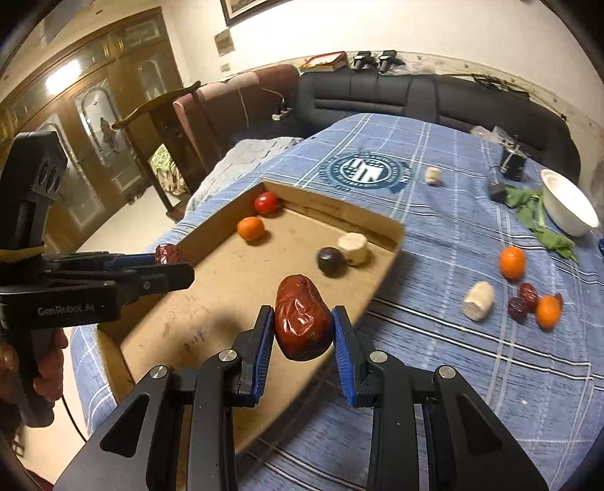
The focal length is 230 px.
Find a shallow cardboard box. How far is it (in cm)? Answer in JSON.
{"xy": [179, 329], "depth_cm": 20.2}
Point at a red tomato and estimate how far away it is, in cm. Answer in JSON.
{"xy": [267, 203], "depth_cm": 29.0}
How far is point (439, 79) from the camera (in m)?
0.786
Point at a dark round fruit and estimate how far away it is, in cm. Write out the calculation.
Position in the image: (330, 260)
Opposite edges: (320, 250), (340, 270)
Size in pixels = sqrt((340 - 320)^2 + (270 - 250)^2) = 28 px
Real size ≈ 2.8 cm
Distance = focal length * real size / size in pixels = 230 * 2.8 / 28 = 23.0 cm
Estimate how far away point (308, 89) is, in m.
1.266
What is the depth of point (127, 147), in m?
2.170
